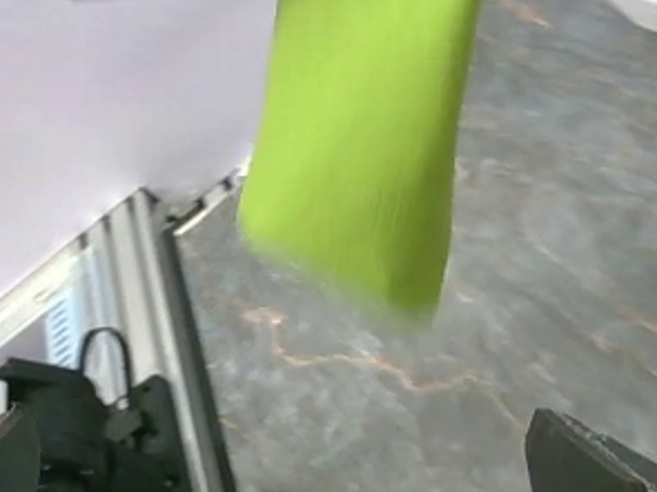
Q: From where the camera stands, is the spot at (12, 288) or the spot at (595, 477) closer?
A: spot at (595, 477)
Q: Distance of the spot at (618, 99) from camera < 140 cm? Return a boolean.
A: true
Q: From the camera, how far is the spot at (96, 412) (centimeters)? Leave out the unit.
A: 51.8
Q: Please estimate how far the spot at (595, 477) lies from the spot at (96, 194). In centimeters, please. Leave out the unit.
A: 71.8
